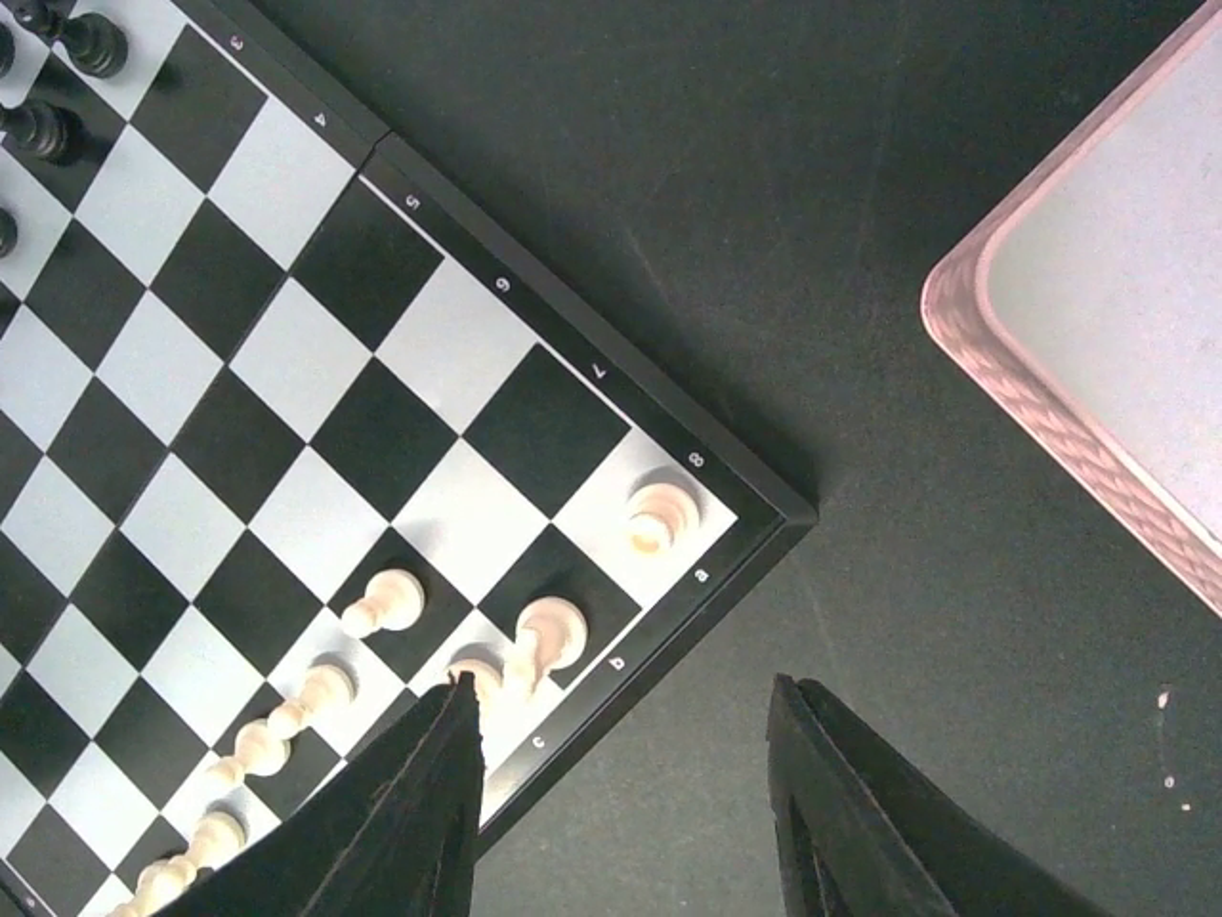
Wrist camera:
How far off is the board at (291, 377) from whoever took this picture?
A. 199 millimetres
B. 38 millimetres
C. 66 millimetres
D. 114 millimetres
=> A. 199 millimetres
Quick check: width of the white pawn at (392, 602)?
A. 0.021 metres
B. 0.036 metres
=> A. 0.021 metres
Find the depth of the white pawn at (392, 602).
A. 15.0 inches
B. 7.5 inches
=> B. 7.5 inches
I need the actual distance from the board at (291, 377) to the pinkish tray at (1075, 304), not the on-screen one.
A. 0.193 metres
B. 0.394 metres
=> A. 0.193 metres
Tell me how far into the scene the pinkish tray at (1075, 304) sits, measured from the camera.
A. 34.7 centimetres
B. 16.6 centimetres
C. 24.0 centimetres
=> B. 16.6 centimetres
